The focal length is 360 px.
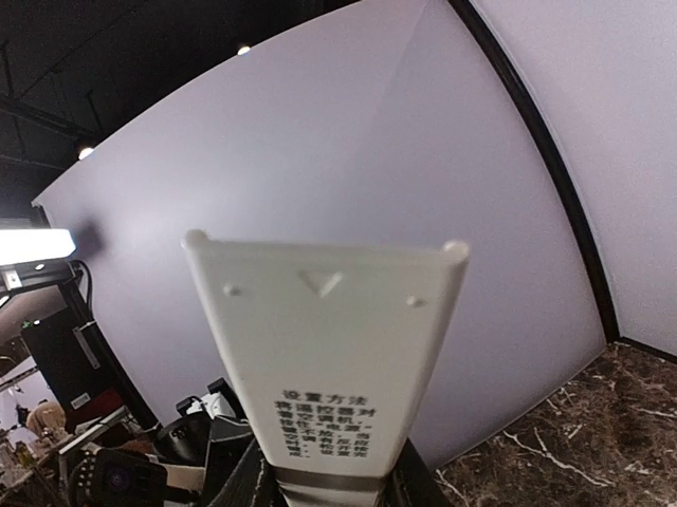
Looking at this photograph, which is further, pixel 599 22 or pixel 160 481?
pixel 599 22

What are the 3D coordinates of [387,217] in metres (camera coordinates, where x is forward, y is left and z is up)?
(0.652, -0.108, 0.068)

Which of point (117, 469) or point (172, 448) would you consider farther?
point (172, 448)

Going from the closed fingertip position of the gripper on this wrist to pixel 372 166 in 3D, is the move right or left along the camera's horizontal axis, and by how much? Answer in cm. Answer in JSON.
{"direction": "right", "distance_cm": 8.0}

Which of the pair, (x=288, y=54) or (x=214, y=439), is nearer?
(x=214, y=439)

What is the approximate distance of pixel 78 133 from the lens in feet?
8.294

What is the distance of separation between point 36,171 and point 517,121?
3.462 metres

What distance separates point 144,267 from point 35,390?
3385 millimetres

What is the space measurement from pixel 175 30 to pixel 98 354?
2640 millimetres

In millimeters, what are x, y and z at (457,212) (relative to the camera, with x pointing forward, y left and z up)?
(661, -246, 80)

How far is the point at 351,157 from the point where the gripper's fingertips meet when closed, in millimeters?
593

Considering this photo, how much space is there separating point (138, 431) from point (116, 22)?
100.15 inches

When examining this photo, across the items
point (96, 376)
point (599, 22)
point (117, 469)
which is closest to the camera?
point (117, 469)

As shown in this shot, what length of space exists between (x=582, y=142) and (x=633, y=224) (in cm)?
18.7

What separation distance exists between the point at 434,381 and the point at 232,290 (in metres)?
0.723

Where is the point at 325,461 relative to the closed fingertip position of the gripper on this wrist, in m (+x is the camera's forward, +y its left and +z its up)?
(-0.030, 0.001, 0.011)

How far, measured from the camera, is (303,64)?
621 millimetres

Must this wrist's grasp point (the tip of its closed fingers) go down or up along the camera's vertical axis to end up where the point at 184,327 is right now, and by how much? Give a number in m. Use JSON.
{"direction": "down", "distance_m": 0.089}

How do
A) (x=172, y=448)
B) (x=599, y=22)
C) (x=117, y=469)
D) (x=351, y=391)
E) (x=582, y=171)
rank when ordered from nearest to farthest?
(x=351, y=391) → (x=117, y=469) → (x=172, y=448) → (x=599, y=22) → (x=582, y=171)

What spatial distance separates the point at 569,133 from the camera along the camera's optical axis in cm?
58.0

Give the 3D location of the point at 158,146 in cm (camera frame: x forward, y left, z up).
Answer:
(61.8, 32.5, 20.6)

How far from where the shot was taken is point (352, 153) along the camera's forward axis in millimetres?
640

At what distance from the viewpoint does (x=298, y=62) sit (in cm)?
62.0

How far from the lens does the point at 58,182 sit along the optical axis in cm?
61.0

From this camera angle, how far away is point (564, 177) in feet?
2.110

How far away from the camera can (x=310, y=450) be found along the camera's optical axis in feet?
0.202

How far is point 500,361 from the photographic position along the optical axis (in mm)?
686
